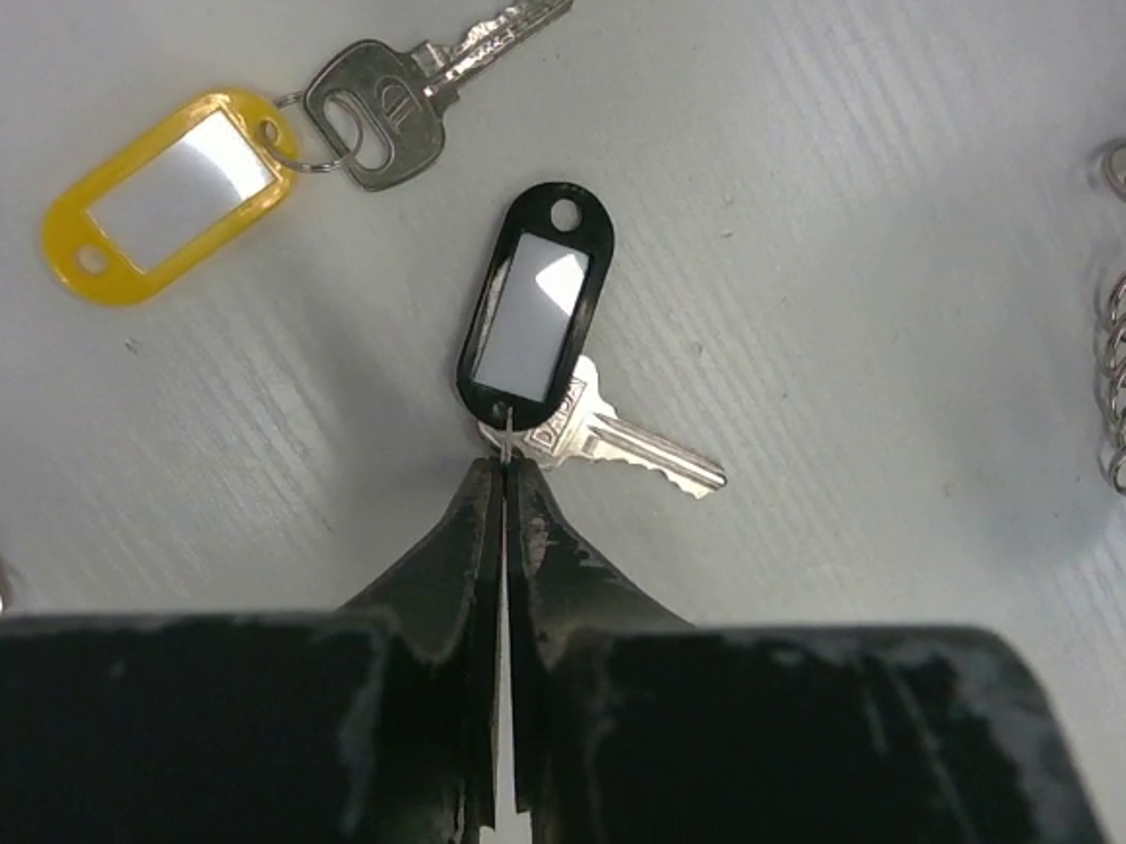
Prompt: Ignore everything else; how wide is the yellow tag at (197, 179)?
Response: About 0.9 inches

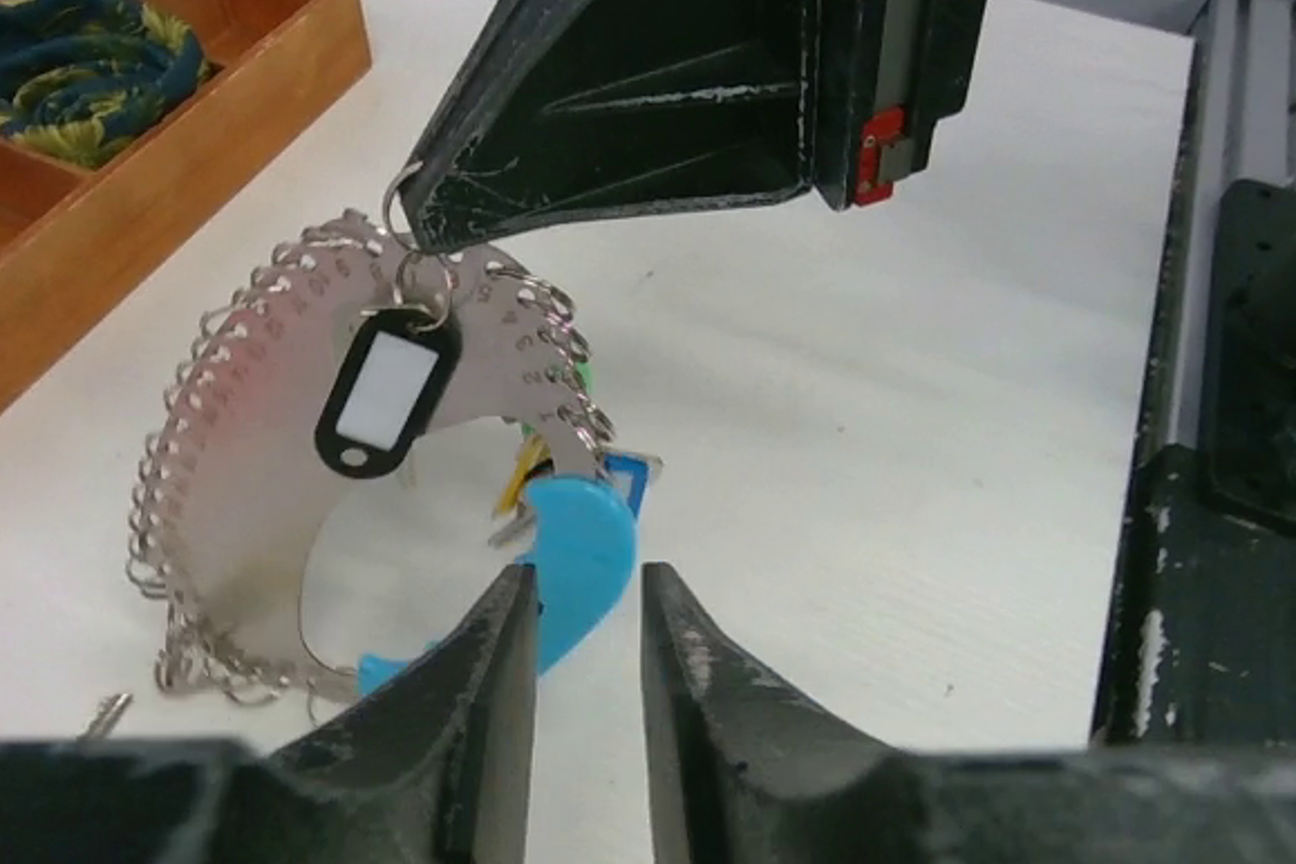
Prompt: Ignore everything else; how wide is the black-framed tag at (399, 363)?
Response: About 0.9 inches

